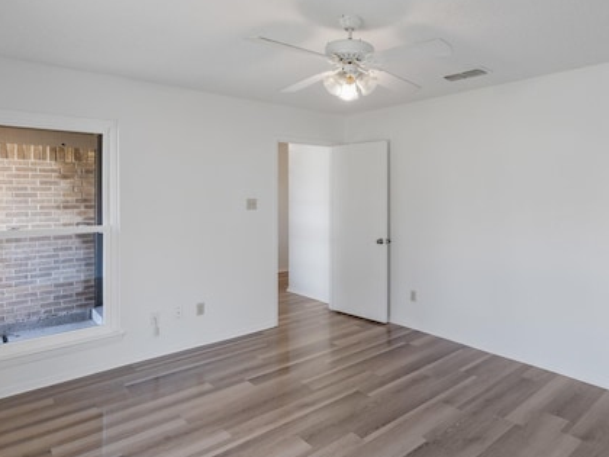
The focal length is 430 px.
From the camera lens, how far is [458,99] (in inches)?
159

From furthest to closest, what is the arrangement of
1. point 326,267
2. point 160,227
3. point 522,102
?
point 326,267 > point 160,227 > point 522,102

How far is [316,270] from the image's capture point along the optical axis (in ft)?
20.4

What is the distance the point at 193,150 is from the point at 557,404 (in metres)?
3.75

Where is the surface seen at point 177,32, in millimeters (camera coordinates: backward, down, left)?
(-2739, -1223, 771)

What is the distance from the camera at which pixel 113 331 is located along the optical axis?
4.03 metres

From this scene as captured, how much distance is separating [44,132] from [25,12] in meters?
1.38

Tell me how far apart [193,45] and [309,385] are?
263 centimetres

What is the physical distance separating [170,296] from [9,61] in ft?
7.38

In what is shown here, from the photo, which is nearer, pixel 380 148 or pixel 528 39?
pixel 528 39

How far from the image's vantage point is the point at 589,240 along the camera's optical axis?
3.14m

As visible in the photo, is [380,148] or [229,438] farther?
[380,148]

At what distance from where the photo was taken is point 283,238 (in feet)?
25.5

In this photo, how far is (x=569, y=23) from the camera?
7.48 feet

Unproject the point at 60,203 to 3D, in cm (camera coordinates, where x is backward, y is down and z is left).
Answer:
(-390, -22, 198)

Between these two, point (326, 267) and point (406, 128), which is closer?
point (406, 128)

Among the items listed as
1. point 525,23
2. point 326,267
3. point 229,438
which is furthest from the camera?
point 326,267

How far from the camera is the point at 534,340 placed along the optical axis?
3.59m

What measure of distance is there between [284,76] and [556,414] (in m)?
3.26

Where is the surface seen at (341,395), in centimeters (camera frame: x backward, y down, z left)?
(-331, 123, -30)

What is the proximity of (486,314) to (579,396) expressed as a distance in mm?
1061

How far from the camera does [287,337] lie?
463 cm

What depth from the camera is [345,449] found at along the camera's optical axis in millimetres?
2639
